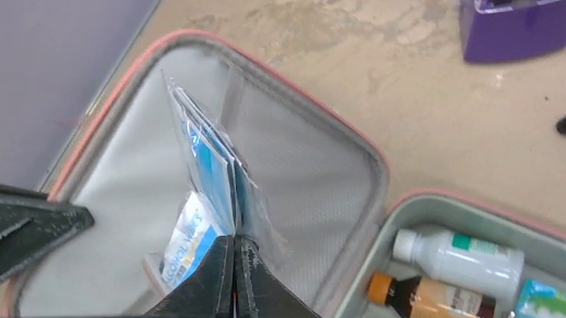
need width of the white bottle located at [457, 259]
Around 4 centimetres across.
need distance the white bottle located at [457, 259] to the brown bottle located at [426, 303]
Around 5 centimetres.
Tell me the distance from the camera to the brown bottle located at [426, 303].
The camera is 36 centimetres from the brown bottle located at [426, 303].
